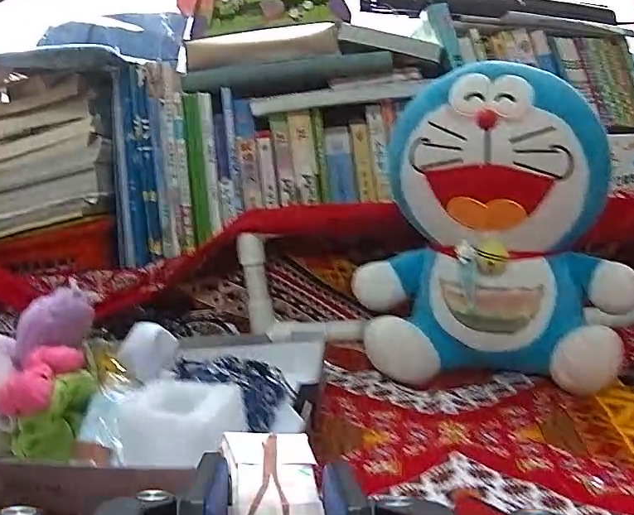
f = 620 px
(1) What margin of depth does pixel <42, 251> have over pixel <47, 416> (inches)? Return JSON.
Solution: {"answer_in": 10.1}
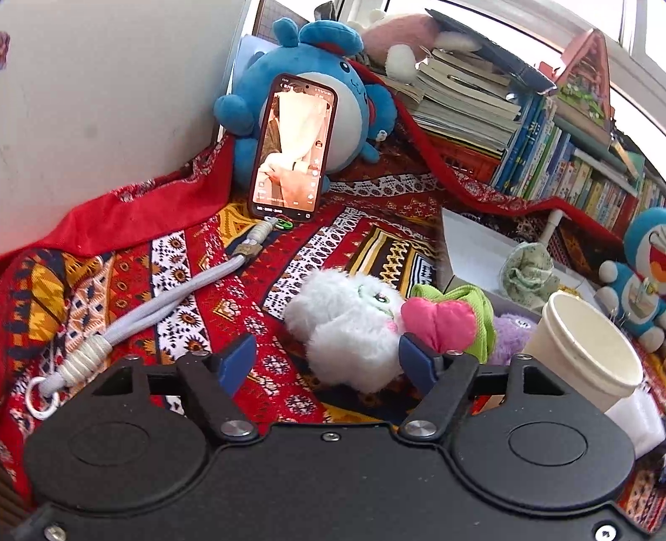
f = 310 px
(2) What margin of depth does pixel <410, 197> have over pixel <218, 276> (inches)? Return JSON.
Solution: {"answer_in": 11.3}
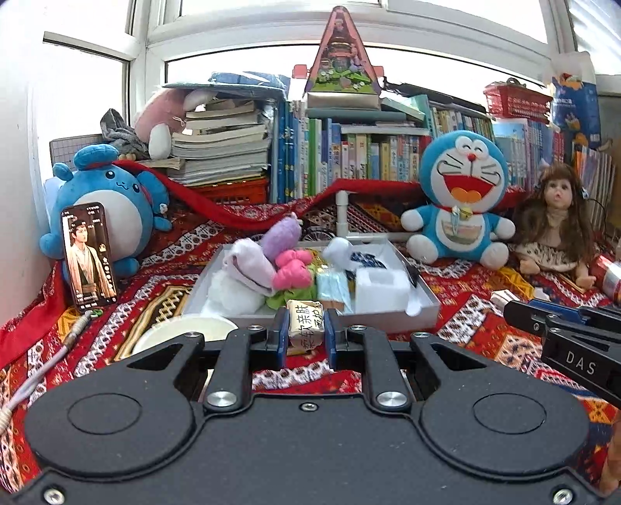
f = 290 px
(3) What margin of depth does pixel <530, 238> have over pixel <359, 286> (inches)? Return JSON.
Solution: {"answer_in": 5.1}
